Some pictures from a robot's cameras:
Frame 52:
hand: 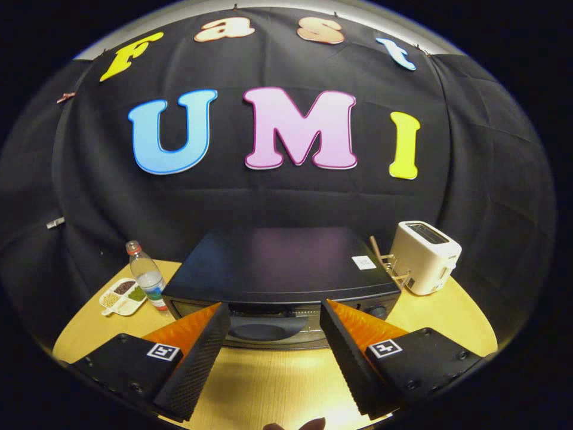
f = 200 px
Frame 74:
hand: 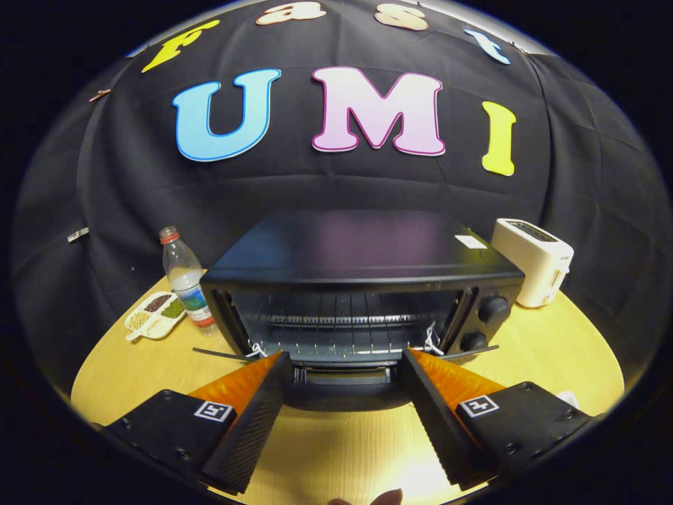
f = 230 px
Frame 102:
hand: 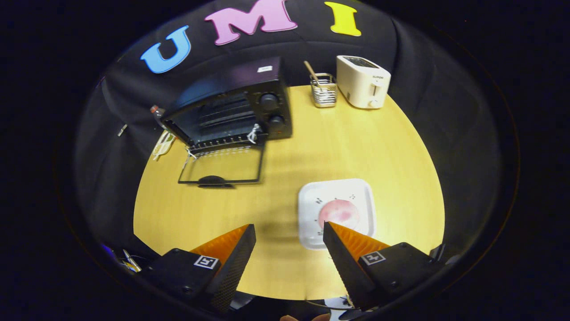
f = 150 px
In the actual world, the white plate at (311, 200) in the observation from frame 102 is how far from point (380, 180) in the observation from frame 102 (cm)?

16.9

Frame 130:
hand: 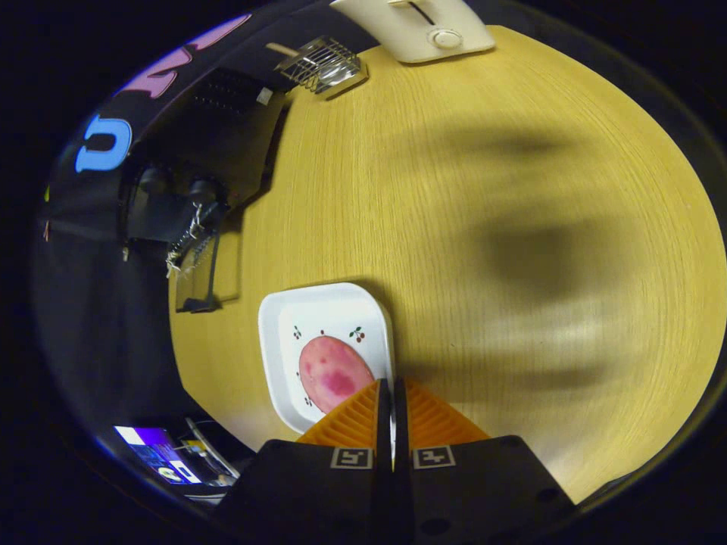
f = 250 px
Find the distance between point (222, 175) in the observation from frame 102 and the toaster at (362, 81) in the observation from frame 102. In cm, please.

49.6

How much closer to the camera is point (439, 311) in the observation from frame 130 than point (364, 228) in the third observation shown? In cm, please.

9.2

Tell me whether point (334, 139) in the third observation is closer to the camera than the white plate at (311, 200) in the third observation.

no

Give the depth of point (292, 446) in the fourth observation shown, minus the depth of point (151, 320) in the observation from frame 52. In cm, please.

-25.7

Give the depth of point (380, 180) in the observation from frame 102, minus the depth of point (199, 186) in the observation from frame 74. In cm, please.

-21.9

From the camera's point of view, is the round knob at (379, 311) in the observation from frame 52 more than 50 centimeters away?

no

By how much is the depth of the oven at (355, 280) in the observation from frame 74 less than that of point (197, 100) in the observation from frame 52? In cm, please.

25.8

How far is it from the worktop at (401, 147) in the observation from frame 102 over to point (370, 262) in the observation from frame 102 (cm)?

39.2

